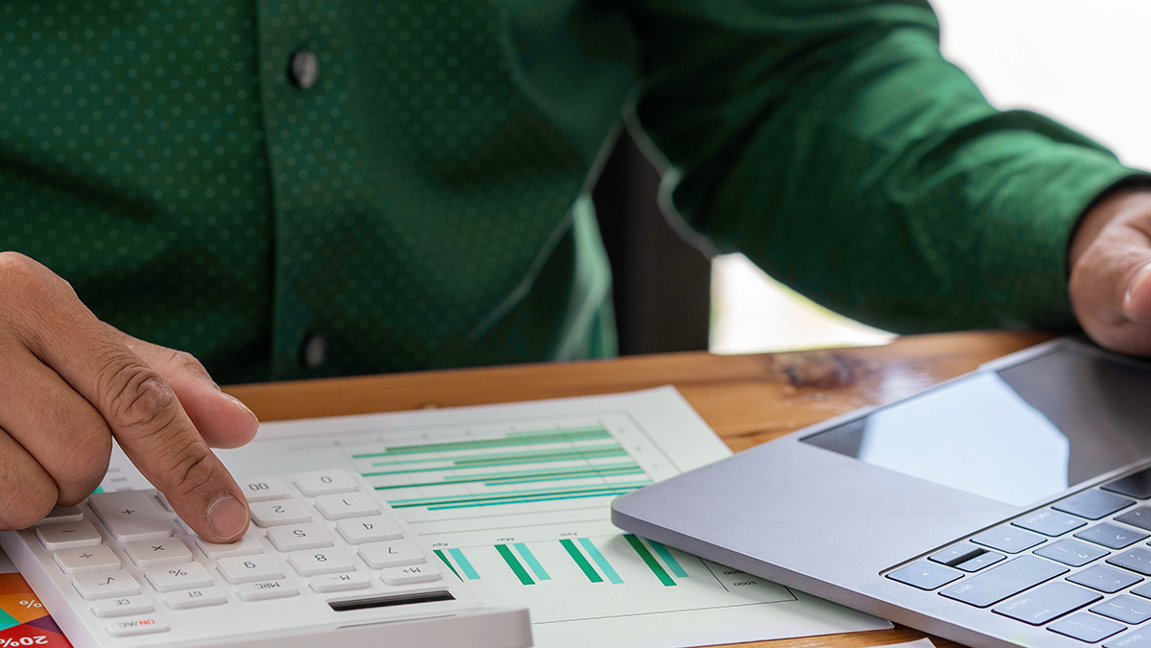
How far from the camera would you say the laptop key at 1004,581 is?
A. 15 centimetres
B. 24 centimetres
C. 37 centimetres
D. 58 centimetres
D. 58 centimetres
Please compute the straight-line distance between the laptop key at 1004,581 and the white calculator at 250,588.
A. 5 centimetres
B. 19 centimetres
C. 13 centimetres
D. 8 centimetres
B. 19 centimetres
